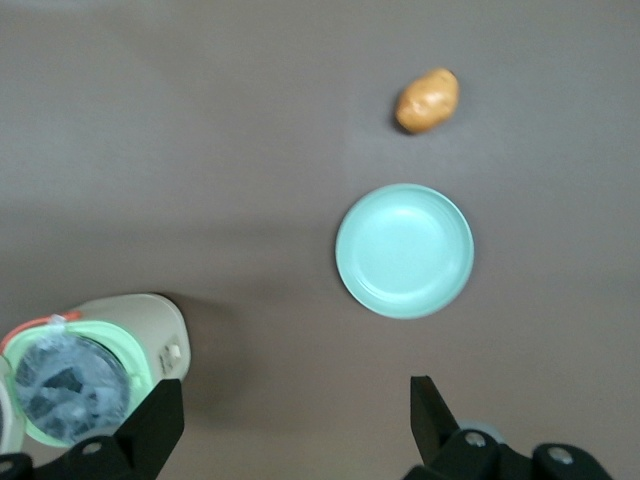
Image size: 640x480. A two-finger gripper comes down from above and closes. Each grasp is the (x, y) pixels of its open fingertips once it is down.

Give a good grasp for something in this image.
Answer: [[411, 76], [440, 131]]

